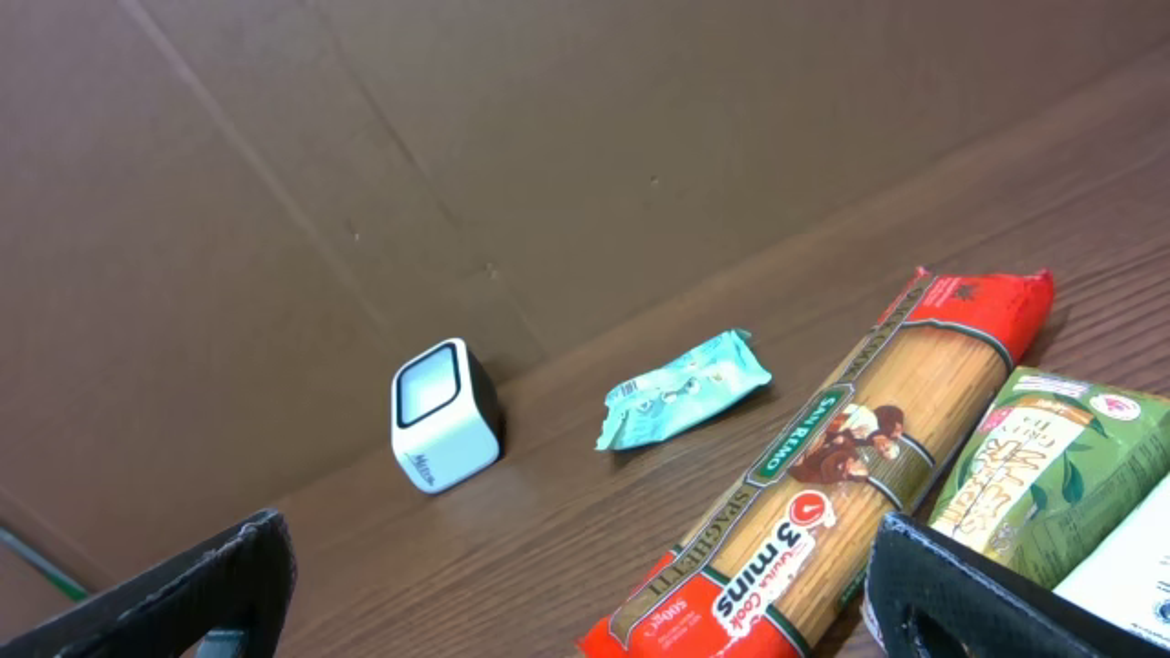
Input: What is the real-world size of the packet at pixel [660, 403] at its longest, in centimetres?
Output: Roughly 12.5 cm.
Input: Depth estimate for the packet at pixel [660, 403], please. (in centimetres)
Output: I'd say 43.6 cm.
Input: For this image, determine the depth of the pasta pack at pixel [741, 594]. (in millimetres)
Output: I'd say 255 mm.
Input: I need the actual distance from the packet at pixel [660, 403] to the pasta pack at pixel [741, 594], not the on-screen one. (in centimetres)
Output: They're about 19.1 cm apart.
